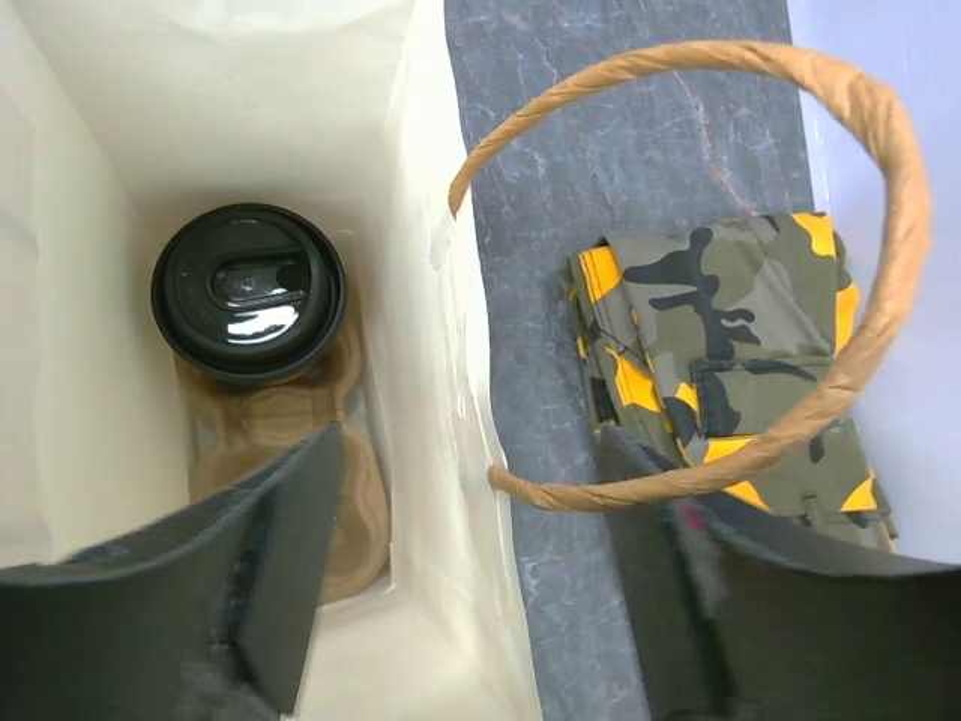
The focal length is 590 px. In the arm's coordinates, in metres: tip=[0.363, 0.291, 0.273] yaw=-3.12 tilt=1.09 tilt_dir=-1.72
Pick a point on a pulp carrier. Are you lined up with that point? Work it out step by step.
Pulp carrier: at (359, 518)
Going straight down, the gripper lands at: (462, 445)
Gap right in the picture ≈ 0.001 m
Gap up in the picture ≈ -0.032 m
Picture right, in the arm's axes = (cos(yaw), sin(yaw)) = (cos(-3.12), sin(-3.12)) = (-1.000, -0.022)
Picture up, in the arm's axes = (-sin(yaw), cos(yaw)) = (0.022, -1.000)
Move = gap right × picture right + gap up × picture up = 0.001 × (-1.000, -0.022) + (-0.032) × (0.022, -1.000) = (-0.002, 0.032) m
Target = tip + move = (0.363, 0.291) + (-0.002, 0.032) = (0.361, 0.323) m
Length of the move = √((-0.002)² + 0.032²) = 0.032 m
Lined up (within 0.02 m)? 0.032 ≥ 0.02, so no
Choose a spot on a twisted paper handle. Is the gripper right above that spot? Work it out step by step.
Twisted paper handle: at (907, 226)
Going straight down, the gripper lands at: (462, 445)
Gap right in the picture ≈ 0.025 m
Gap up in the picture ≈ 0.020 m
Picture right, in the arm's axes = (cos(yaw), sin(yaw)) = (cos(-3.12), sin(-3.12)) = (-1.000, -0.022)
Picture up, in the arm's axes = (-sin(yaw), cos(yaw)) = (0.022, -1.000)
Move = gap right × picture right + gap up × picture up = 0.025 × (-1.000, -0.022) + 0.020 × (0.022, -1.000) = (-0.025, -0.021) m
Target = tip + move = (0.363, 0.291) + (-0.025, -0.021) = (0.338, 0.270) m
Length of the move = √((-0.025)² + (-0.021)²) = 0.033 m
Lined up (within 0.02 m)? 0.033 ≥ 0.02, so no
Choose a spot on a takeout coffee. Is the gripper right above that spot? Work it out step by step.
Takeout coffee: at (248, 290)
Going straight down, the gripper lands at: (462, 445)
Gap right in the picture ≈ -0.063 m
Gap up in the picture ≈ 0.074 m
Picture right, in the arm's axes = (cos(yaw), sin(yaw)) = (cos(-3.12), sin(-3.12)) = (-1.000, -0.022)
Picture up, in the arm's axes = (-sin(yaw), cos(yaw)) = (0.022, -1.000)
Move = gap right × picture right + gap up × picture up = -0.063 × (-1.000, -0.022) + 0.074 × (0.022, -1.000) = (0.065, -0.073) m
Target = tip + move = (0.363, 0.291) + (0.065, -0.073) = (0.428, 0.218) m
Length of the move = √(0.065² + (-0.073)²) = 0.098 m
Lined up (within 0.02 m)? 0.098 ≥ 0.02, so no
